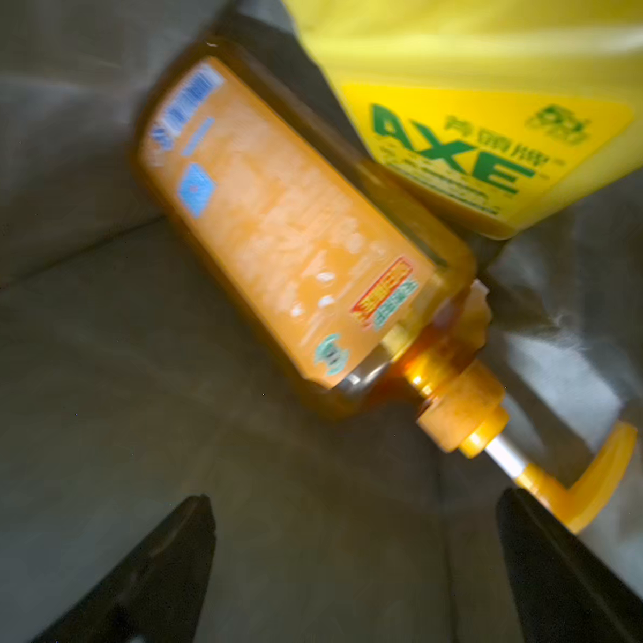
Down or up: in the picture, where is the orange pump bottle at <301, 240> compared with the yellow AXE pump bottle at <468, 110>? down
Based on the image, should the gripper go left or right to retreat from the yellow AXE pump bottle at <468, 110>? left
With the camera as the reference point, is the yellow AXE pump bottle at <468, 110> closer or farther than the orange pump bottle at <301, 240>? closer
